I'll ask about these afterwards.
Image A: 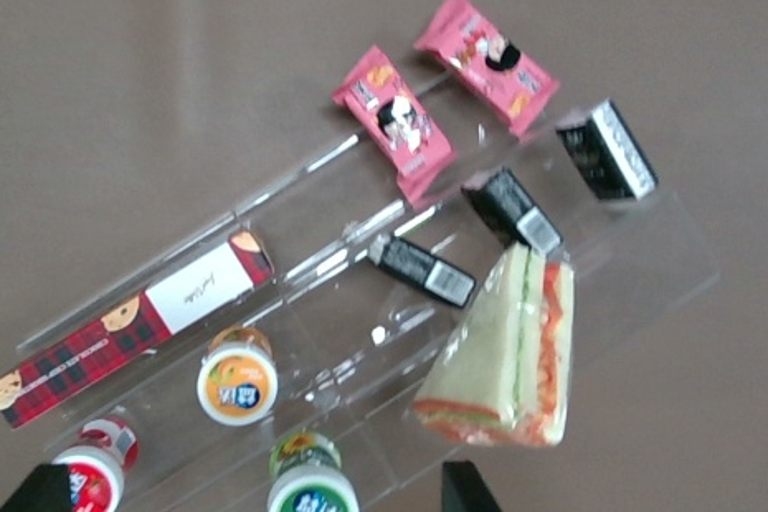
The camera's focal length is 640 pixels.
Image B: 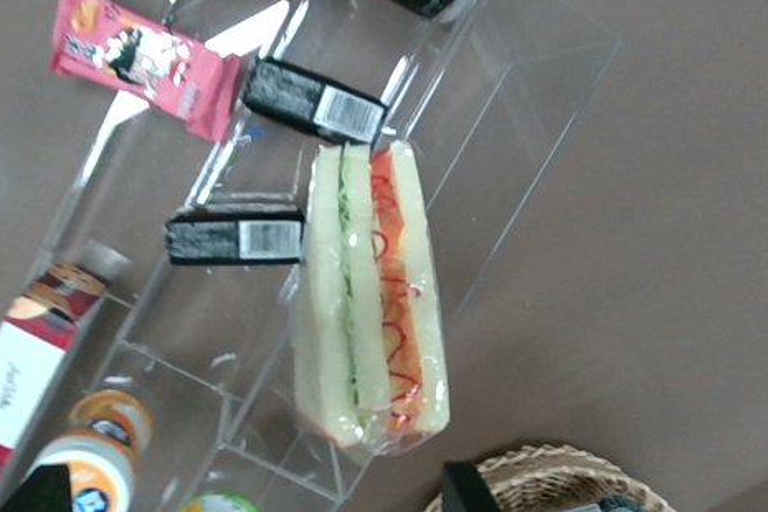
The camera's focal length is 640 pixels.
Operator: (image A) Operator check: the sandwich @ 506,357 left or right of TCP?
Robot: right
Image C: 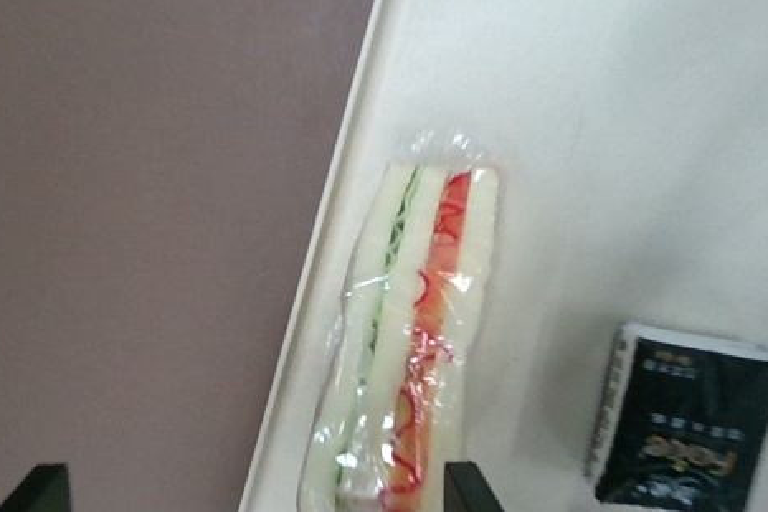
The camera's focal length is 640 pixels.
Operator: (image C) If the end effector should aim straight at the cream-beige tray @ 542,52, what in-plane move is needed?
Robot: right 0.104 m / up 0.119 m
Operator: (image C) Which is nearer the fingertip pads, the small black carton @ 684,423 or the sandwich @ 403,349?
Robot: the sandwich
